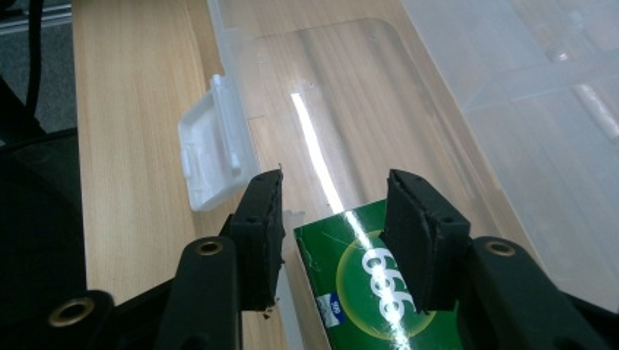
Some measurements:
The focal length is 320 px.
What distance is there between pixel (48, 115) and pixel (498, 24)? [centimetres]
129.4
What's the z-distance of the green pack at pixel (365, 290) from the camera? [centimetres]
16.1
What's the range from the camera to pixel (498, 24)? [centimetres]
34.9
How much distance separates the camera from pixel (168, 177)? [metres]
0.264
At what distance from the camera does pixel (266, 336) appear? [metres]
0.222
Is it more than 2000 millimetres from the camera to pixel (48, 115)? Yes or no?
No.
